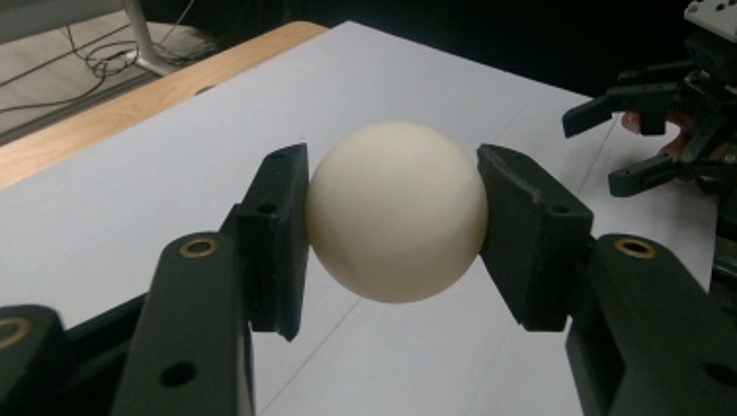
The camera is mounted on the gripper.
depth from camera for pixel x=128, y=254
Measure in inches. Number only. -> 11.9
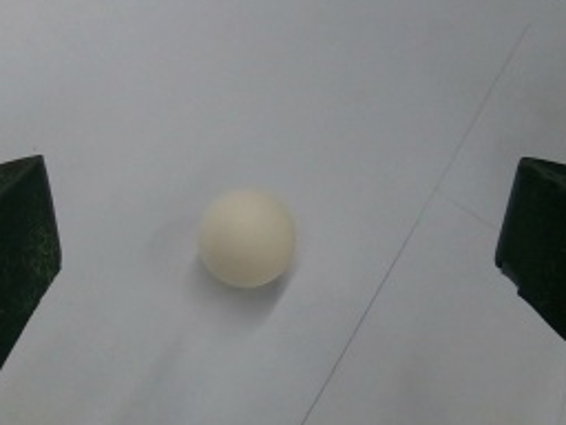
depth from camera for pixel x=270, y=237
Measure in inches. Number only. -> 7.1
